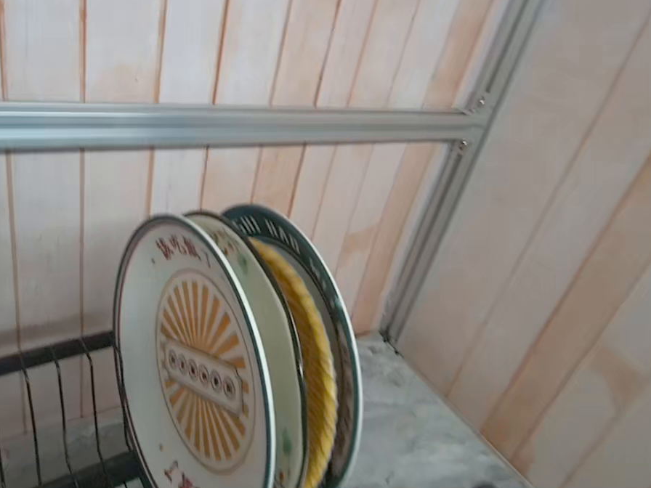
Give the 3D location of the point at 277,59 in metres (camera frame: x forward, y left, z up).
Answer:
(0.546, 0.059, 0.194)

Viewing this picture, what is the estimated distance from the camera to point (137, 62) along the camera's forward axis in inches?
17.66

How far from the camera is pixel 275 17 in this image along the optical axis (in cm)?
51.9

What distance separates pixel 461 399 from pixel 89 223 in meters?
0.666

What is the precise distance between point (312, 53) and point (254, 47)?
79 mm

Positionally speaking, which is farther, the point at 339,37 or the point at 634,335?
the point at 634,335

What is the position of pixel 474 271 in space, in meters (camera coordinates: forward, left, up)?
(0.833, -0.225, -0.042)

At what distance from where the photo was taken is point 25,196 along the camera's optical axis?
1.435 ft

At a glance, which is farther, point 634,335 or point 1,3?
point 634,335

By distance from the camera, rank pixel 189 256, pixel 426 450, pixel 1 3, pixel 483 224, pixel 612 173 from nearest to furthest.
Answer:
pixel 189 256
pixel 1 3
pixel 612 173
pixel 426 450
pixel 483 224

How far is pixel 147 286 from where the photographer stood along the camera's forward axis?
0.350 metres

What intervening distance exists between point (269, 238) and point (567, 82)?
546mm

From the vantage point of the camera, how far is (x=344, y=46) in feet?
1.949

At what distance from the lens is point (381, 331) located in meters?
0.950

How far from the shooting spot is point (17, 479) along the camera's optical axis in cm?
49.5

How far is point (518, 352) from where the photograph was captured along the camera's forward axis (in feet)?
2.612

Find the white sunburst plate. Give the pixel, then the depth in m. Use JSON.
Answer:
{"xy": [196, 363], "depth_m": 0.317}

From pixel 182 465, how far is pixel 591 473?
24.65 inches
